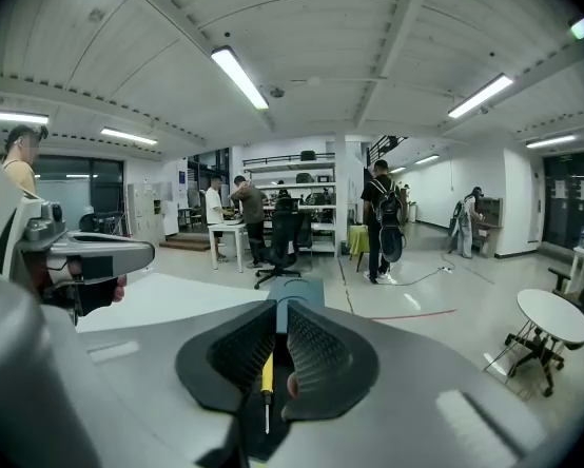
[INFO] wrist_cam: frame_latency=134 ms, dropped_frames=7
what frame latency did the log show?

134 ms

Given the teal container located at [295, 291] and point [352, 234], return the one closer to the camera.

The teal container located at [295, 291] is the nearer one.

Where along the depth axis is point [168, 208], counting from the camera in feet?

Depth: 13.4 feet.

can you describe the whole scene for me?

A fisheye view looks past black gripper fingers into a bright indoor workspace with a white ceiling and strip lights. Several people are standing around the room, with shelves, an office chair and tables behind the gripper. A yellow tool with a metal shaft shows between the fingers.

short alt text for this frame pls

Gripper view of a busy workshop

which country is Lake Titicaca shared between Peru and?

Lake Titicaca is shared between Peru and Bolivia.

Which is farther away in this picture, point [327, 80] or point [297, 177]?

Point [297, 177] lies farther out.

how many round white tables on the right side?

There is one round white table on the right.

